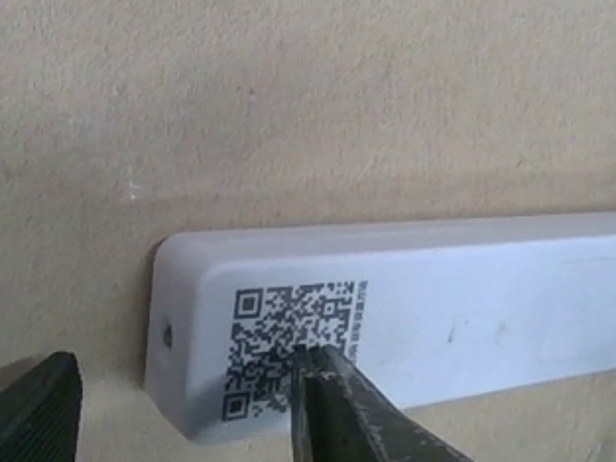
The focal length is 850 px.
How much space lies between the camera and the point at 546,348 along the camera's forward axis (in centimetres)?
19.5

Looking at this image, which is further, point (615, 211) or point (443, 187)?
point (615, 211)

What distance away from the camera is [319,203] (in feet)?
0.577

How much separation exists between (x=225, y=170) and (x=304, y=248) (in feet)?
0.072

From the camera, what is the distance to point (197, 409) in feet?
0.485

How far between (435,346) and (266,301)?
4.4cm

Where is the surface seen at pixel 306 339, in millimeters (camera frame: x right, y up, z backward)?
(-1, -20, -156)

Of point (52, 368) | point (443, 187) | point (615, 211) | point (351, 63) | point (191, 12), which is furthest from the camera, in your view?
point (615, 211)

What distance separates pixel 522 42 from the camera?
19.5 centimetres

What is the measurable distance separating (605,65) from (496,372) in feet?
0.267

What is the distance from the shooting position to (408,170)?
0.187 metres

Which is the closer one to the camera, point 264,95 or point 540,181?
point 264,95

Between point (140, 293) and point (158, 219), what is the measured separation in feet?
0.049

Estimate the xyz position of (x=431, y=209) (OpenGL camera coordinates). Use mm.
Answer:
(27, 5, -194)

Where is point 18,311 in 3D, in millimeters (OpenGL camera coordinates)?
(-51, -14, -146)

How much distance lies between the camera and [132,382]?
163 mm

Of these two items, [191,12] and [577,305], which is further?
[577,305]

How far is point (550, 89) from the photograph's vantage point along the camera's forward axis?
0.669 feet

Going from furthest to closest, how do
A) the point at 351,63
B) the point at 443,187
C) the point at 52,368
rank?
the point at 443,187
the point at 351,63
the point at 52,368

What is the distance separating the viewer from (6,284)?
0.143 metres

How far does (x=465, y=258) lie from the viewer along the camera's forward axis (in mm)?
173

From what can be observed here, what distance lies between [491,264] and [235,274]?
0.060 meters
